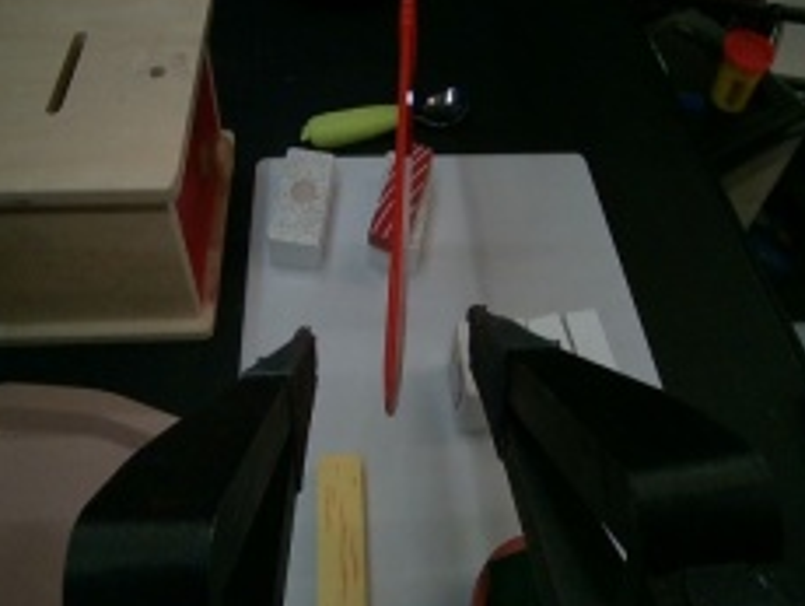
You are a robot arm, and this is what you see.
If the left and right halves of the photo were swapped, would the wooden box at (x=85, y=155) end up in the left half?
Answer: no
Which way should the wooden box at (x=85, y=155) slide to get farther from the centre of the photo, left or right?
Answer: left
